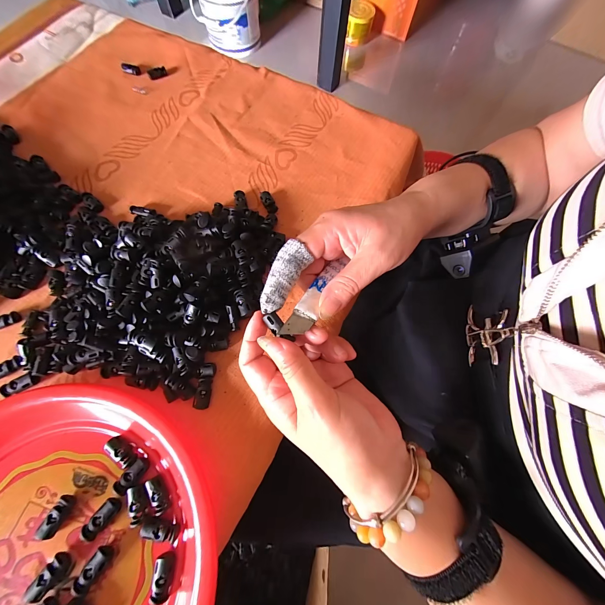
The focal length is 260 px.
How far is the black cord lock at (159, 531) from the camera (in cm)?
20.7
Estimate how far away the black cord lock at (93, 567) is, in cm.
19.7
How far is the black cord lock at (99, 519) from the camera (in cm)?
20.8
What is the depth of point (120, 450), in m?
0.221
